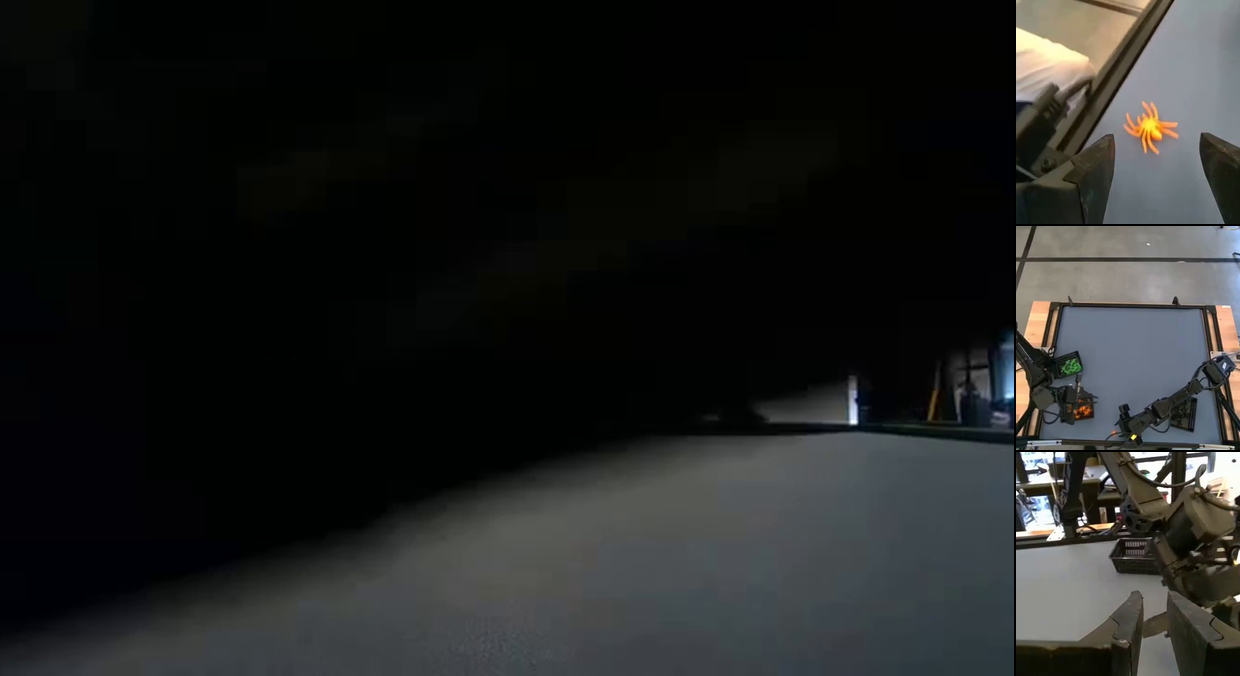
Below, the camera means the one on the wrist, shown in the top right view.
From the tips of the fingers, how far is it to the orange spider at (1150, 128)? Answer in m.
About 0.028 m.
